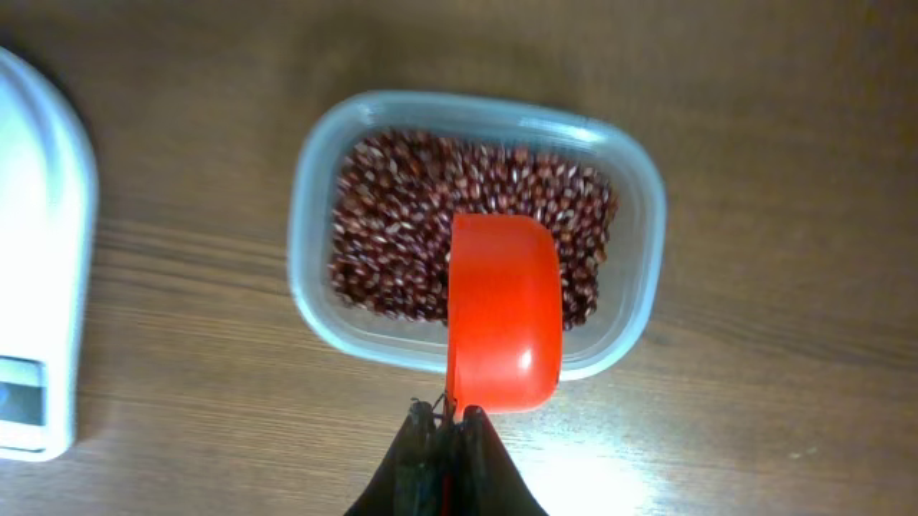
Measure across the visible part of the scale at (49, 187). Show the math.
True size ~ 20.7 cm
Edge pixels: (48, 82), (48, 459)
Apparent size = 459 - 82 = 377 px
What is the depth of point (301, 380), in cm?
27.6
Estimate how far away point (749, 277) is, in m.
0.28
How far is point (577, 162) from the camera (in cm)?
22.3
